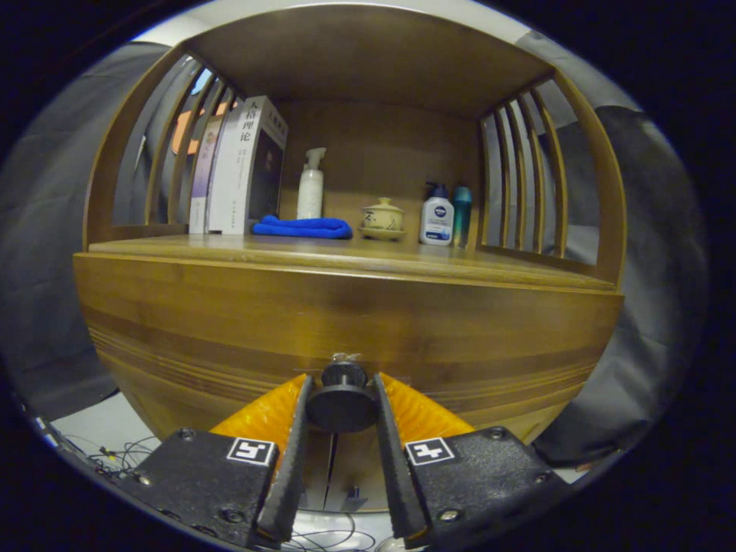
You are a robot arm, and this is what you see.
Operator: distance camera the white spray bottle @ (310, 184)
Robot: That's 40.4 centimeters.
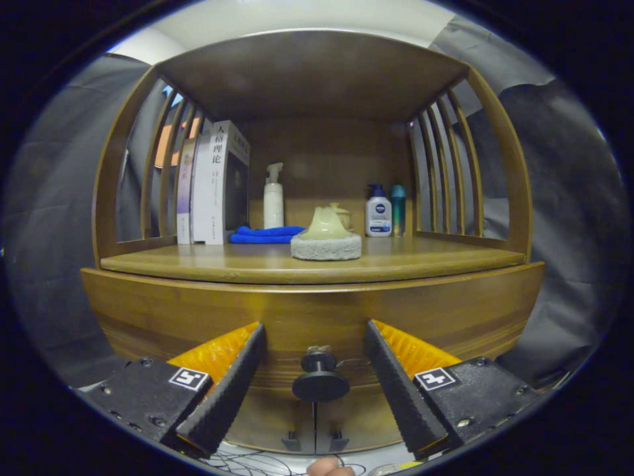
Operator: distance camera the teal bottle @ (397, 207)
Robot: That's 47.5 centimeters.
